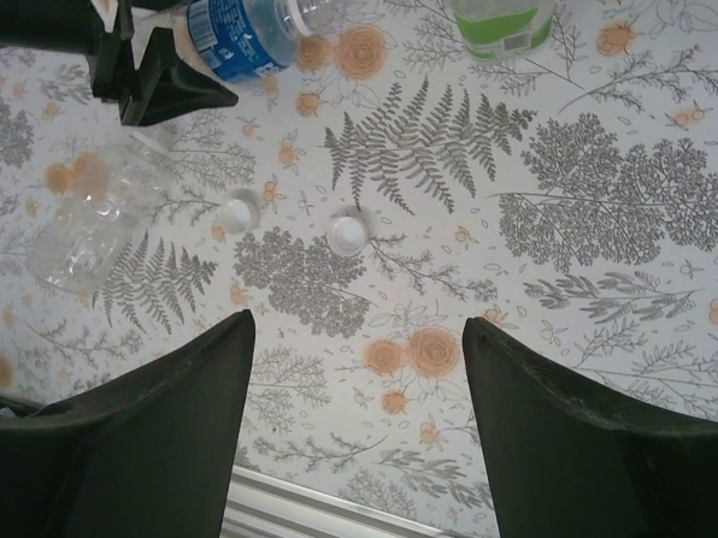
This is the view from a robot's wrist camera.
The photo places point [369, 99] at a depth of 36.1 centimetres.
Along the camera's viewing axis, point [578, 386] is 8.8 centimetres out.
Point [142, 281] lies at roughly 45.6 centimetres from the camera.
Comparing how far point [274, 507] and point [24, 442] are from the camera, the nearer is point [24, 442].
The vector from point [384, 261] to point [24, 442] has a length of 33.1 centimetres.
Going straight from point [142, 281] to point [274, 507] covers 24.8 centimetres.
